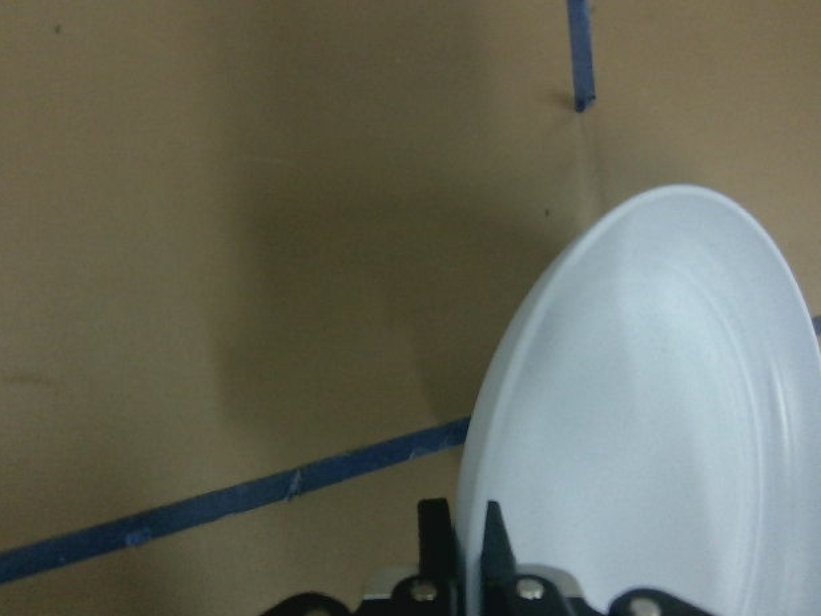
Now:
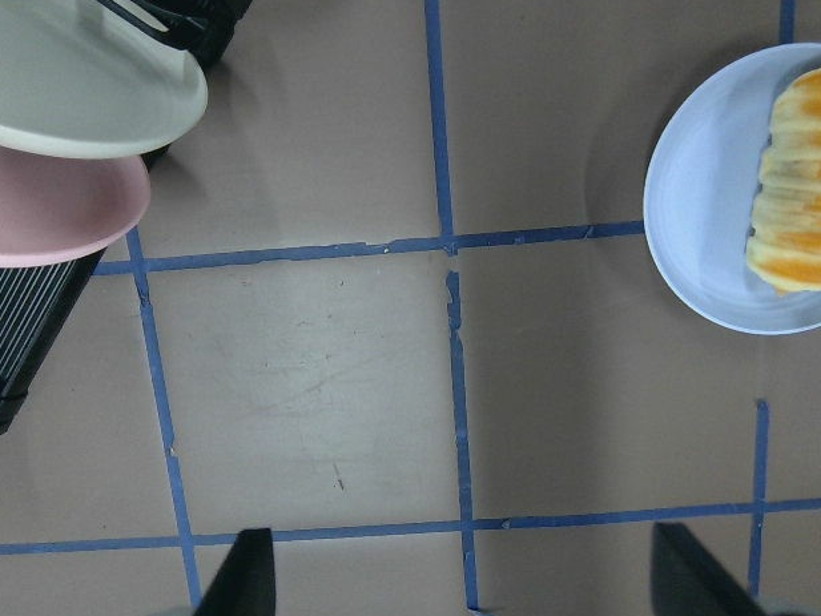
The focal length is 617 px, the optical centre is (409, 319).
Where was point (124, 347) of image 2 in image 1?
out of view
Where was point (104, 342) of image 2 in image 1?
out of view
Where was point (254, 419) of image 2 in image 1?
out of view
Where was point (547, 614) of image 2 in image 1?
out of view
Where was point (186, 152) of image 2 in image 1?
out of view
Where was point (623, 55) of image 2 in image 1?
[307, 119]
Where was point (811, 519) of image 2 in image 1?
out of view
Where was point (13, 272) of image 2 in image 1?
out of view
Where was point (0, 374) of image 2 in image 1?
out of view
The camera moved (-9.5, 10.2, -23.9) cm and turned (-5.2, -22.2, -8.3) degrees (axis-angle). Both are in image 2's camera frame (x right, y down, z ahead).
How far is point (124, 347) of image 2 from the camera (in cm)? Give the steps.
Same point in image 1: out of view, so can't triangulate
Depth ≈ 49.6 cm
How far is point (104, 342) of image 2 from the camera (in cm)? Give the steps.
Same point in image 1: out of view, so can't triangulate
Depth ≈ 49.5 cm
